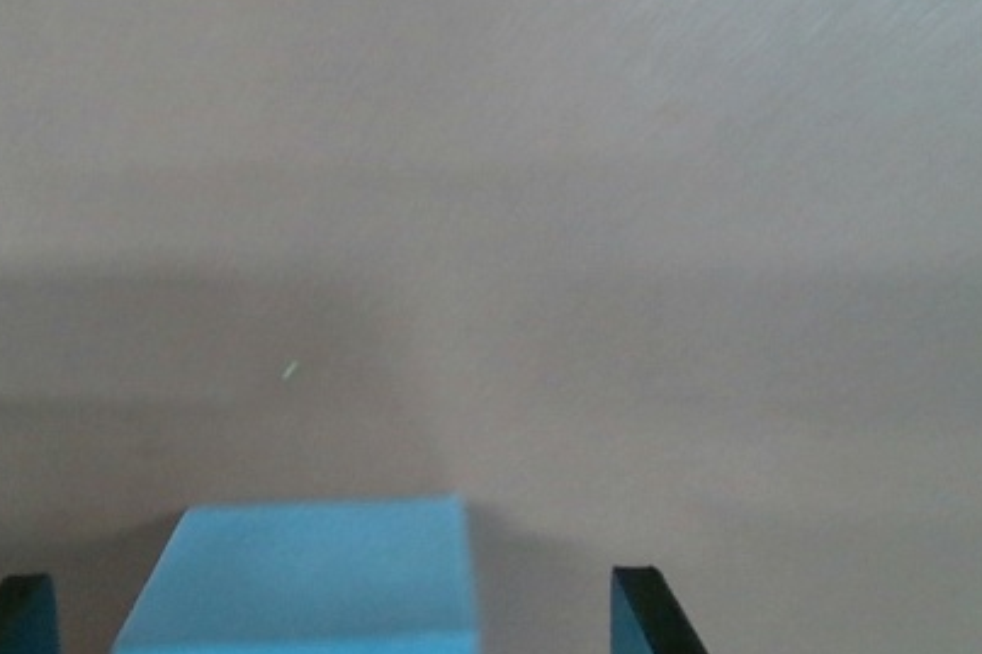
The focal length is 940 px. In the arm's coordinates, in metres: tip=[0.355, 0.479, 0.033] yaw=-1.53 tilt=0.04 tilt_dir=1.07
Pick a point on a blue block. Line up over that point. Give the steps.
Blue block: pixel (302, 652)
Where the gripper would land: (335, 586)
Gap right in the picture ≈ -0.002 m
Gap up in the picture ≈ 0.003 m
Picture right, in the arm's axes = (cos(yaw), sin(yaw)) = (cos(-1.53), sin(-1.53)) = (0.041, -0.999)
Picture up, in the arm's axes = (-sin(yaw), cos(yaw)) = (0.999, 0.041)
Move = gap right × picture right + gap up × picture up = -0.002 × (0.041, -0.999) + 0.003 × (0.999, 0.041) = (0.003, 0.002) m
Goal = tip + move = (0.355, 0.479) + (0.003, 0.002) = (0.358, 0.481) m
Distance to move = √(0.003² + 0.002²) = 0.004 m
Lined up to begin with (within 0.02 m)? 0.004 < 0.02, so yes
